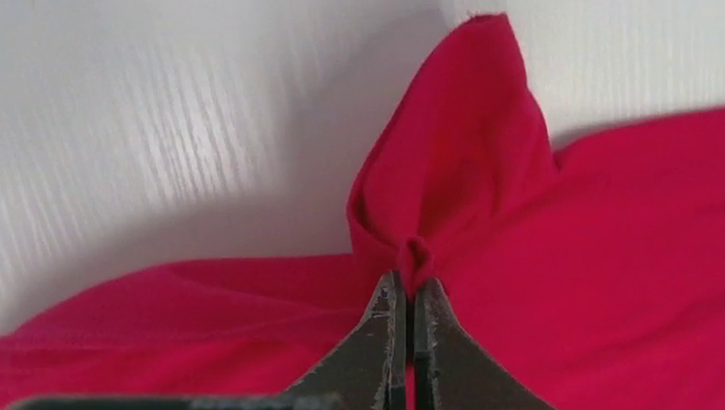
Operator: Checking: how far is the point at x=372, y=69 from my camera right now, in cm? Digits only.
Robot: 21.6
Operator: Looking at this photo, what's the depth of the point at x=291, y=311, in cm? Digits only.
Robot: 21.1
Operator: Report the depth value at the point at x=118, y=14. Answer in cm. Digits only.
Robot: 20.2
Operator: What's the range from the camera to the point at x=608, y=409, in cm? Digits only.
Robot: 26.3
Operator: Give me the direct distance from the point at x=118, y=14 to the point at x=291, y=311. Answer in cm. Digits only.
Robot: 11.5
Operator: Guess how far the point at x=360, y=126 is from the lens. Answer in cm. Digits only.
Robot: 22.1
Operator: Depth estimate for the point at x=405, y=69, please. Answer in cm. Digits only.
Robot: 21.7
